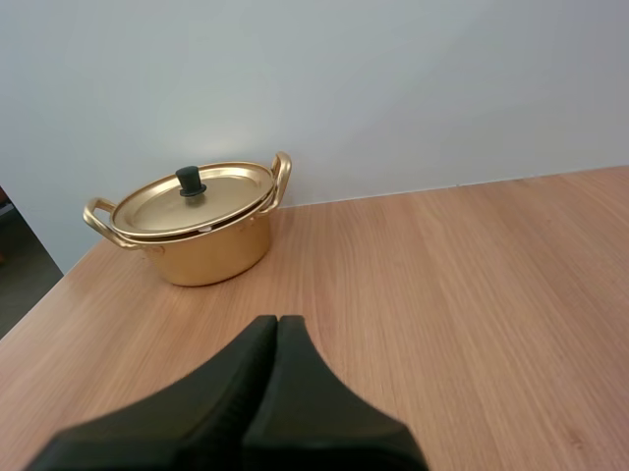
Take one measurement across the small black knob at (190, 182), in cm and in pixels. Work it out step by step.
Actual size ~ 2.9 cm
Edges: (187, 167), (194, 196)
Apparent size = sqrt((194 - 187)**2 + (196 - 167)**2) = 30 px
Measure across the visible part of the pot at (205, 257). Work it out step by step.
Actual size ~ 11.9 cm
Edges: (184, 168), (202, 284)
Apparent size = sqrt((202 - 184)**2 + (284 - 168)**2) = 117 px
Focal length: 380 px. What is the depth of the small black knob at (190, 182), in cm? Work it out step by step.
Depth = focal length * actual size / apparent size = 380 * 2.9 / 30 = 36.7 cm
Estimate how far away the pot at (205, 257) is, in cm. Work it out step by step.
Depth = focal length * actual size / apparent size = 380 * 11.9 / 117 = 38.6 cm
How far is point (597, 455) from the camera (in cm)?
19.8
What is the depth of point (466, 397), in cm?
23.7
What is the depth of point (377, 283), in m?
0.35
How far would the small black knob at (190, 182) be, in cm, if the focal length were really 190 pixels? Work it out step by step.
Depth = focal length * actual size / apparent size = 190 * 2.9 / 30 = 18.4 cm
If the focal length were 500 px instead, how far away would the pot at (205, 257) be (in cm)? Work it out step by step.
Depth = focal length * actual size / apparent size = 500 * 11.9 / 117 = 50.9 cm
